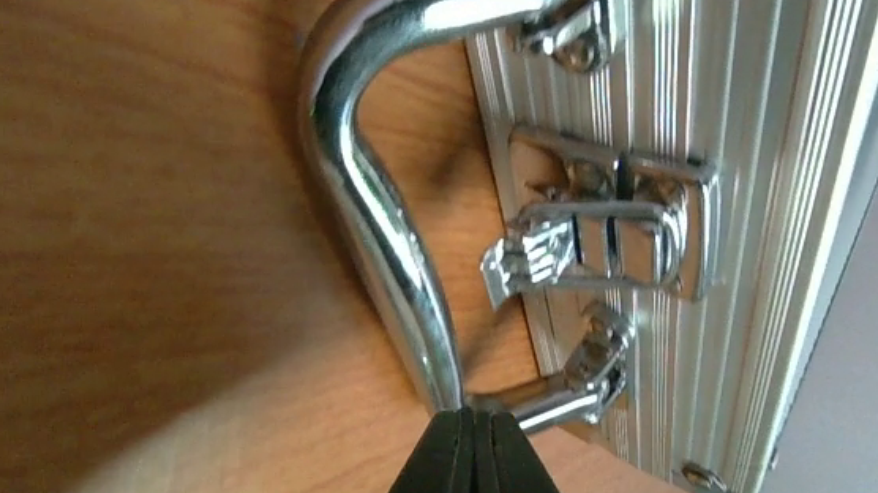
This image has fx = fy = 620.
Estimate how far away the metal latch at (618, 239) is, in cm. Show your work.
True span ≈ 3.4 cm
Edge pixels: (515, 217), (714, 261)
Span in the image = √((714 - 515)² + (261 - 217)²) = 204 px
Depth = focal length × true span / span in the image = 620 × 3.4 / 204 = 10.3 cm
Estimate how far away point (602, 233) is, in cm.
10.3
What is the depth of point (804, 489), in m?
0.637
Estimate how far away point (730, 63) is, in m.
0.080
